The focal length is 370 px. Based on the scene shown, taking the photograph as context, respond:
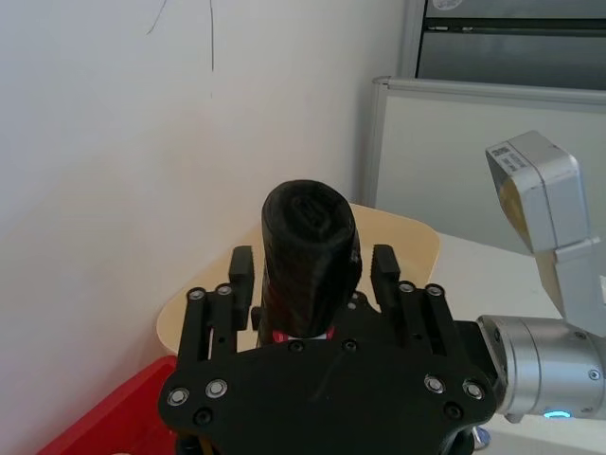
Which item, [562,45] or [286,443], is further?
[562,45]

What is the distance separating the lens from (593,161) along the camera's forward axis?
2.341 feet

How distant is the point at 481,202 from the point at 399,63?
41.6 cm

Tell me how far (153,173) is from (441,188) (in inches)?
26.81

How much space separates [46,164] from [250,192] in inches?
10.93

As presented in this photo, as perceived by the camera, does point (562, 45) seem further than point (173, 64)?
Yes

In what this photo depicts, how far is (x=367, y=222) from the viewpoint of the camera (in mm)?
628

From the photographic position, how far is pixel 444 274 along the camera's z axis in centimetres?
63.1

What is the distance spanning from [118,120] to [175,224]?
0.431 feet

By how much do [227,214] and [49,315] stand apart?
0.23 meters

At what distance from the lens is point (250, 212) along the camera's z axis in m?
0.54

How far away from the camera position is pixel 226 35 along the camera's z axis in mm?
384

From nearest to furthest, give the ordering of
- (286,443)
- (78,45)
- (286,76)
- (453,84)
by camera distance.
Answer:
1. (286,443)
2. (78,45)
3. (286,76)
4. (453,84)

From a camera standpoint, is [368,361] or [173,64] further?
[173,64]

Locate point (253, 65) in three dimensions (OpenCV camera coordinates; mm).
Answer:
(-58, -193, 440)

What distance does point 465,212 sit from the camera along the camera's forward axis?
0.86 meters

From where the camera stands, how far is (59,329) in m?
0.31

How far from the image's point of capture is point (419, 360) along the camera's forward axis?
4.22 inches

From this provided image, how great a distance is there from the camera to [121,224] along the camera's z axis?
34.2 centimetres

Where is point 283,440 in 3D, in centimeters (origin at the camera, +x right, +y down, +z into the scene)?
(-0.4, 5.0, 8.7)

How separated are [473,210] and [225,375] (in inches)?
33.71

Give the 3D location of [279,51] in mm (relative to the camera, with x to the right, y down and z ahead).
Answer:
(-29, -227, 477)

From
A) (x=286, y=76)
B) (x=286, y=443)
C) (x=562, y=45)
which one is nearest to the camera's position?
(x=286, y=443)
